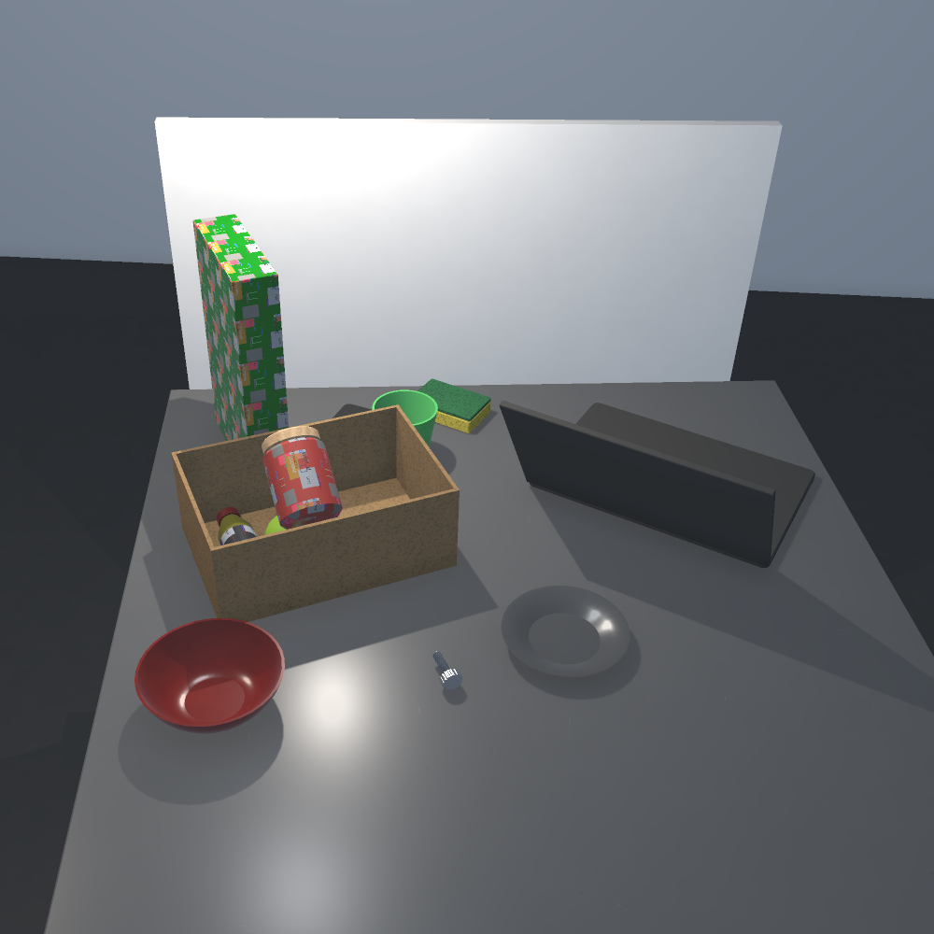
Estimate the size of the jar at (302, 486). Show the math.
Physical size ~ 11.6 cm
Edges: (287, 428), (312, 522)
Apparent size = sqrt((312 - 287)**2 + (522 - 428)**2) = 97 px
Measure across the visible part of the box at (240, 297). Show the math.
Physical size ~ 28.8 cm
Edges: (231, 215), (256, 433)
Apparent size = sqrt((256 - 231)**2 + (433 - 215)**2) = 219 px
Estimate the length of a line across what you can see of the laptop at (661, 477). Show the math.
Physical size ~ 41.3 cm
Edges: (506, 425), (792, 521)
Apparent size = sqrt((792 - 506)**2 + (521 - 425)**2) = 302 px
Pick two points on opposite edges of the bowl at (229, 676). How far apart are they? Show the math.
Physical size ~ 15.4 cm
Edges: (134, 676), (282, 676)
Apparent size = 282 - 134 = 148 px
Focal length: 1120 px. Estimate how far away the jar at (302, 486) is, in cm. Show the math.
Depth = focal length * physical size / apparent size = 1120 * 11.6 / 97 = 133.9 cm
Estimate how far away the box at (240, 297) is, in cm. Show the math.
Depth = focal length * physical size / apparent size = 1120 * 28.8 / 219 = 147.3 cm
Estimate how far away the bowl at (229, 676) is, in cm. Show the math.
Depth = focal length * physical size / apparent size = 1120 * 15.4 / 148 = 116.5 cm
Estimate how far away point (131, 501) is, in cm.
293.7
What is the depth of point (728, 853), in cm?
108.8
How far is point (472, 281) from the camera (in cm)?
189.2
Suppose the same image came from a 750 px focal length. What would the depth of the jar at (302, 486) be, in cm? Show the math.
Depth = focal length * physical size / apparent size = 750 * 11.6 / 97 = 89.7 cm
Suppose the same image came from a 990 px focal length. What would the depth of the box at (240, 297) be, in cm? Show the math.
Depth = focal length * physical size / apparent size = 990 * 28.8 / 219 = 130.2 cm
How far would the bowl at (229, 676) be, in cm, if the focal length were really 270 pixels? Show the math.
Depth = focal length * physical size / apparent size = 270 * 15.4 / 148 = 28.1 cm
